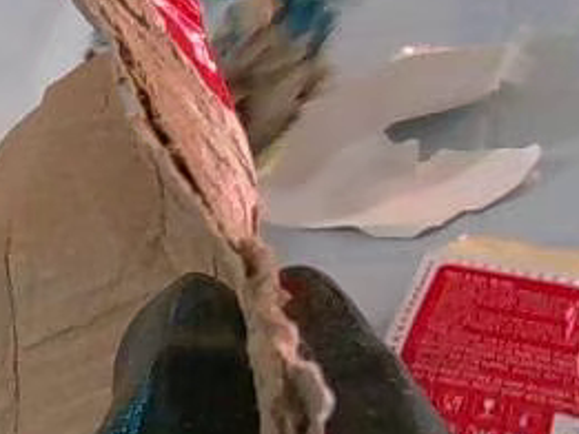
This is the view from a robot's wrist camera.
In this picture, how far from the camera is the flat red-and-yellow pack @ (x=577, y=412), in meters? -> 0.220
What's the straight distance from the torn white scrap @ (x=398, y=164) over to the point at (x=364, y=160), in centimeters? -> 1.2
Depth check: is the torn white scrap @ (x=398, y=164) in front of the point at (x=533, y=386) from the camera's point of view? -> No.
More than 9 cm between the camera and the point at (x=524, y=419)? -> Yes.
